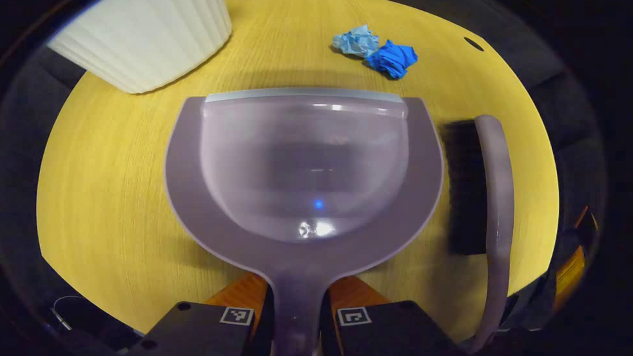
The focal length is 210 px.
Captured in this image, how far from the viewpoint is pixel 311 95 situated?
0.157 meters

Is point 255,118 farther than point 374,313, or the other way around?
point 255,118

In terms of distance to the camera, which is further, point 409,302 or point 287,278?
point 287,278

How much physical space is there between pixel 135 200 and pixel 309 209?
178mm

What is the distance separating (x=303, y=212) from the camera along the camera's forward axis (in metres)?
0.148

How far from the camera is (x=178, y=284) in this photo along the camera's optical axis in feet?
0.433

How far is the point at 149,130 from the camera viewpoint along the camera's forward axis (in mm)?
167

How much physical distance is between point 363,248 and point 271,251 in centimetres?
6.0

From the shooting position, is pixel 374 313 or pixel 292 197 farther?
pixel 292 197

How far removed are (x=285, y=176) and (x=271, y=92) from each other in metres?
0.081

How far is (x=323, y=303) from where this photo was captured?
9.0 centimetres

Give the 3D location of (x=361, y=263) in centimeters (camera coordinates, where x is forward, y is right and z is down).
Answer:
(11.0, 2.8, 5.6)

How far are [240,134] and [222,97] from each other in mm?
43

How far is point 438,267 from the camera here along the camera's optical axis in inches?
5.84

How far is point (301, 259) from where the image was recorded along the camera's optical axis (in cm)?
12.1

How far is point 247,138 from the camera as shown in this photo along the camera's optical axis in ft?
0.506

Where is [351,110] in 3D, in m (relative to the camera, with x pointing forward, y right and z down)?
(0.162, 0.030, -0.064)

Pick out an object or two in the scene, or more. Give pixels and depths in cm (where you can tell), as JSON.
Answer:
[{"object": "small broom", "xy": [494, 200]}, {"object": "yellow table", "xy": [102, 187]}, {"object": "mauve dustpan", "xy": [302, 168], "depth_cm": 15.5}, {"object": "white ribbed bin", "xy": [140, 26]}]
